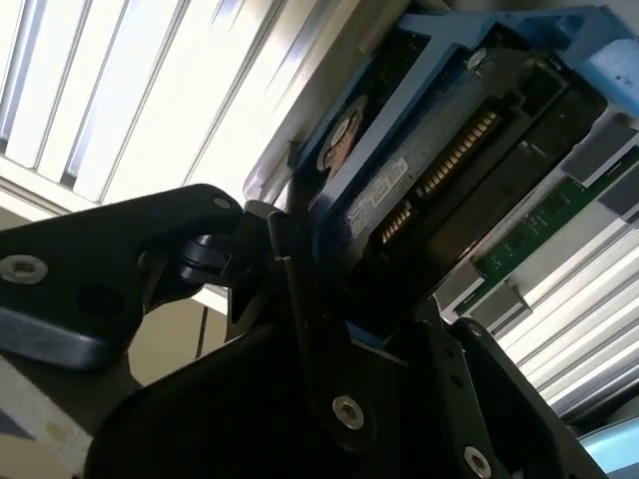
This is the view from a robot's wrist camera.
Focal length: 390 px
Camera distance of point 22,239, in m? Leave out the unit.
0.067
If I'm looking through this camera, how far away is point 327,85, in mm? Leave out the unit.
210
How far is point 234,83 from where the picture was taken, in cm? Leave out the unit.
21.3
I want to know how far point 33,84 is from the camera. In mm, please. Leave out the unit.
213
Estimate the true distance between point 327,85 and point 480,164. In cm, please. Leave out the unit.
14.8
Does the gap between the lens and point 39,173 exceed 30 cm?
Nope.
